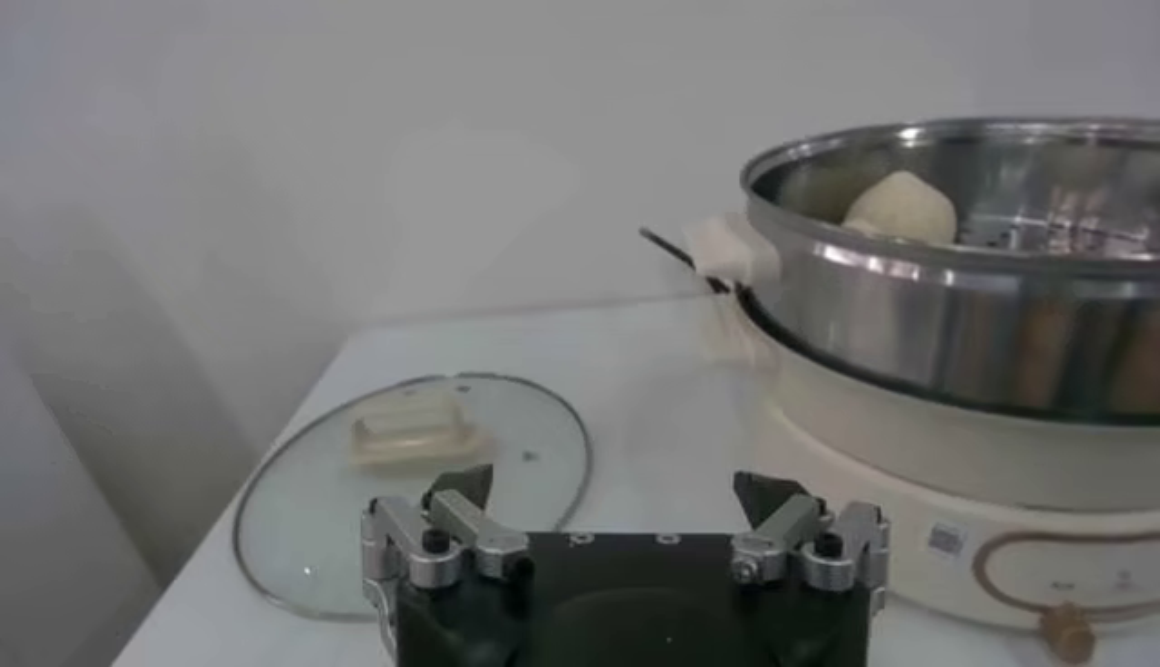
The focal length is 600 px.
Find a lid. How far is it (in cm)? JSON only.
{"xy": [437, 425], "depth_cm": 48.8}
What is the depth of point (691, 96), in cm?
61.5
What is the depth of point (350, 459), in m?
0.51
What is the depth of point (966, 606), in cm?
31.1
